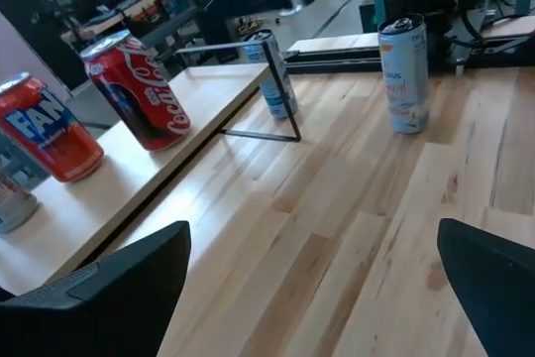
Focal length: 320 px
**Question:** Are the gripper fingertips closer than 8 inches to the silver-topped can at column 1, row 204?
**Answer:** no

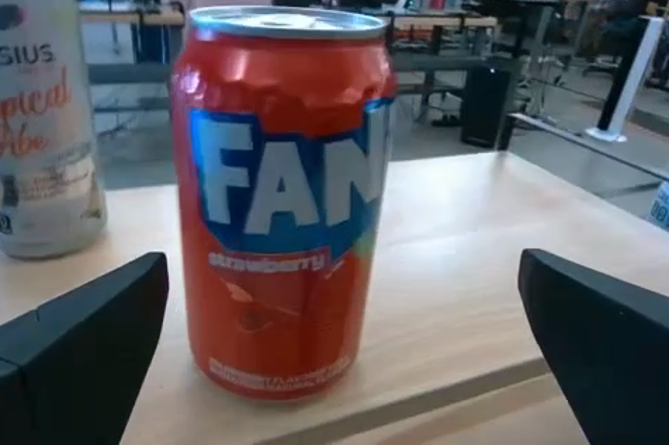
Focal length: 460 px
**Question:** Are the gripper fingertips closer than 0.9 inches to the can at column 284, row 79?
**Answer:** no

